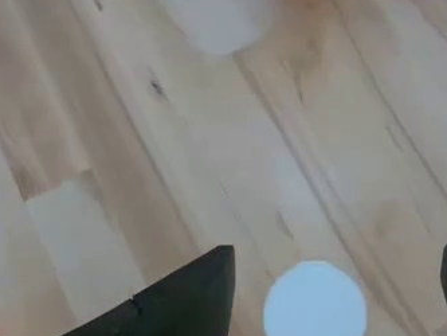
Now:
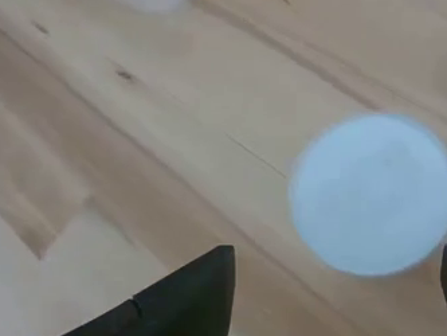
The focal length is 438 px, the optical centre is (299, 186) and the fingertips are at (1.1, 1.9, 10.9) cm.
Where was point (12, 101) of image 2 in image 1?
[46, 50]
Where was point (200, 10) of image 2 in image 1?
[237, 69]
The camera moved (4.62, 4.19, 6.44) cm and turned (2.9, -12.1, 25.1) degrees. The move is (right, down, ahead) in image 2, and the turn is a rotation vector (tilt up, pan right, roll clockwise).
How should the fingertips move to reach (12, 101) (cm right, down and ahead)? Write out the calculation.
Match in image 1: (46, 50)
Lens distortion: small
With the camera's turn undone = (46, 50) rotated by (-2.9, 12.1, -25.1) degrees = (132, 174)
Disparity in x = 132 − 12 = 120 px
Pixels from centre = 132 − 299 = -167 px
Depth = (focal length × move right − pixels from centre × move ahead) ÷ disparity = (438 × 4.62 − (-167) × 6.44) ÷ 120 = (2023.56 − (-1075.48)) ÷ 120 = 3099.04 ÷ 120 = 25.8 cm
Right of the camera ≈ -17.1 cm
Down from the camera ≈ -5.1 cm
Offset = (right, down, depth) − fingertips = (-17.1, -5.1, 25.8) − (1.1, 1.9, 10.9) = (-18.2, -7.0, 14.9) cm
Between the fingers? no
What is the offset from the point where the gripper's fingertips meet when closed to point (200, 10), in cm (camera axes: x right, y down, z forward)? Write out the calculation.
Match in image 1: (237, 69)
Lens distortion: small
With the camera's turn undone = (237, 69) rotated by (-2.9, 12.1, -25.1) degrees = (289, 110)
Disparity in y = 110 − 10 = 100 px
Pixels from centre = 110 − 186 = -76 px
Depth = (focal length × move down − pixels from centre × move ahead) ÷ disparity = (438 × 4.19 − (-76) × 6.44) ÷ 100 = (1835.22 − (-489.44)) ÷ 100 = 2324.66 ÷ 100 = 23.2 cm
Right of the camera = (x − centre x) × depth ÷ focal length = (200 − 299) × 23.2 ÷ 438 = -5.2 cm
Down from the camera = (y − centre y) × depth ÷ focal length = (10 − 186) × 23.2 ÷ 438 = -9.3 cm
Offset = (right, down, depth) − fingertips = (-5.2, -9.3, 23.2) − (1.1, 1.9, 10.9) = (-6.3, -11.2, 12.3) cm
Between the fingers? no
